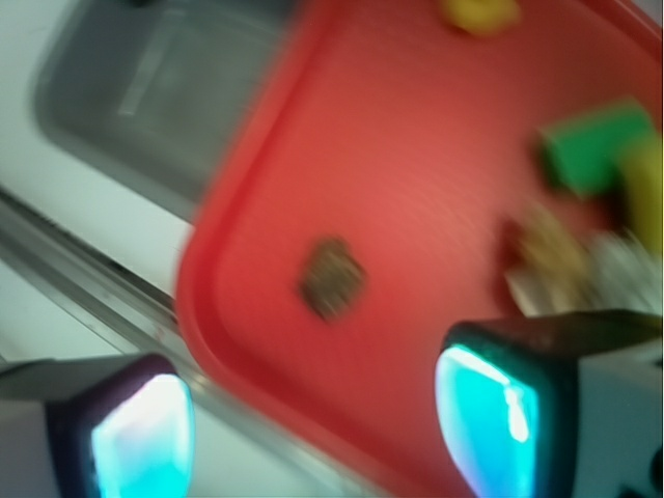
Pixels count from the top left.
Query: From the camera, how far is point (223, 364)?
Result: It's about 17.5 cm away.
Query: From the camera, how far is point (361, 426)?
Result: It's about 17.3 cm away.
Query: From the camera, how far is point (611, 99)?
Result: It's about 16.3 cm away.
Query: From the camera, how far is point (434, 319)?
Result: It's about 17.1 cm away.
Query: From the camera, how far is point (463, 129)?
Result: It's about 17.5 cm away.
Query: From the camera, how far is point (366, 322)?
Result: It's about 17.6 cm away.
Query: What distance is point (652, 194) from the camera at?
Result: Estimated at 13.8 cm.
